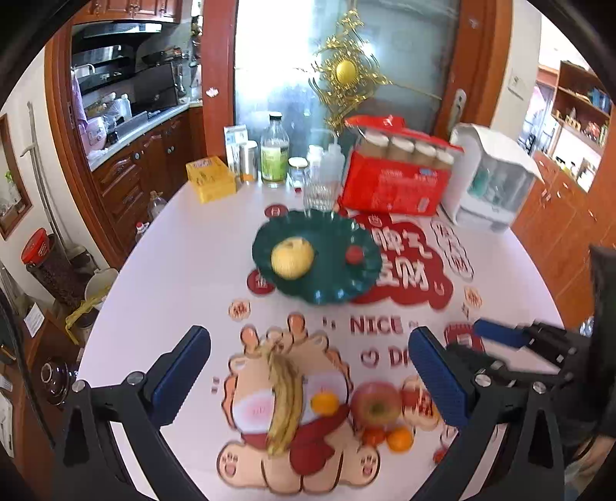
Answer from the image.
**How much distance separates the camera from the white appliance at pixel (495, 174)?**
about 46.4 centimeters

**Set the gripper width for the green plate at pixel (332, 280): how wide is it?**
about 24.0 centimeters

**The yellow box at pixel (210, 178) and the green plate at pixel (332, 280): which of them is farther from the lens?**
the yellow box

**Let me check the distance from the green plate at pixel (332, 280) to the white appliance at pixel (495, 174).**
about 54.8 centimeters

